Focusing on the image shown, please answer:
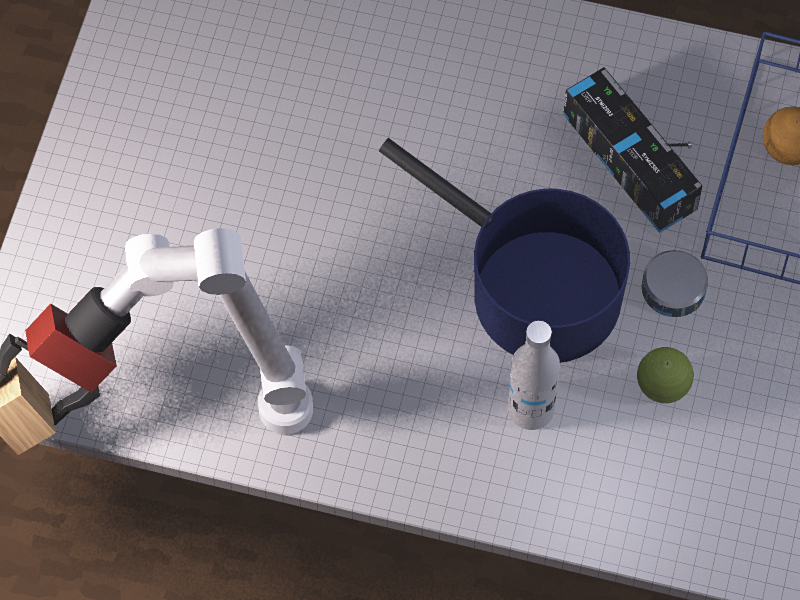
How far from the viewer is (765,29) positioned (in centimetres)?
438.9

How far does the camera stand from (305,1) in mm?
3682

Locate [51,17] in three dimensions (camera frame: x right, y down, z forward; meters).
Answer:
(-0.581, -0.471, 4.404)

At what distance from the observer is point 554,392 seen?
3324 millimetres

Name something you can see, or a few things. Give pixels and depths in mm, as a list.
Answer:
- block (24, 409): 3235 mm
- can (674, 283): 3448 mm

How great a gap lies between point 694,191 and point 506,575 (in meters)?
0.78

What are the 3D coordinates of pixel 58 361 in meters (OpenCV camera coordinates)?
(-0.416, 0.075, 3.219)

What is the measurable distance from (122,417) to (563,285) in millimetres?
603

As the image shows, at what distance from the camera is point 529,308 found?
11.376 ft

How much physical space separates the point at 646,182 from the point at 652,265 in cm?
11.1

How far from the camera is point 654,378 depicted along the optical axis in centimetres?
336.1

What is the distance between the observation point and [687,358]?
11.102ft

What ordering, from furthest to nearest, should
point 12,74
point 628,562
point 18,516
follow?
1. point 12,74
2. point 18,516
3. point 628,562

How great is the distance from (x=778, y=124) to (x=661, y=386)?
414 millimetres

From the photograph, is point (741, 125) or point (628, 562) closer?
point (628, 562)

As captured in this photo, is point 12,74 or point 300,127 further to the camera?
point 12,74

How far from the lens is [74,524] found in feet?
13.15

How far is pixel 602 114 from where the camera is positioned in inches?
138.63
